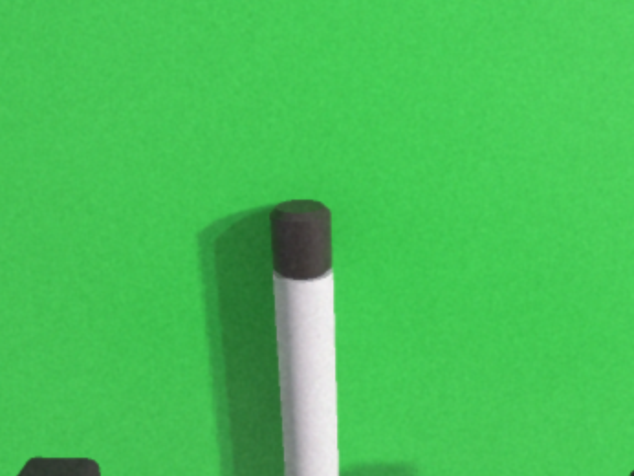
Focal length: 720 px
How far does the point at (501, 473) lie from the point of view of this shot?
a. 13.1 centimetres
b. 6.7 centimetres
a
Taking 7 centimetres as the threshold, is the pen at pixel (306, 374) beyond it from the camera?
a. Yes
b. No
a
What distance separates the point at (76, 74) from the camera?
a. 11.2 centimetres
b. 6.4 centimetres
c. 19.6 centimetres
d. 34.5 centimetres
a
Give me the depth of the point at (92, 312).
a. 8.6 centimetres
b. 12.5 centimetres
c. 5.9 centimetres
b
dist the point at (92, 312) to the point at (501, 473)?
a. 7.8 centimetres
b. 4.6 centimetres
a
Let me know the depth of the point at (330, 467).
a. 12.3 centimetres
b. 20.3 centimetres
a
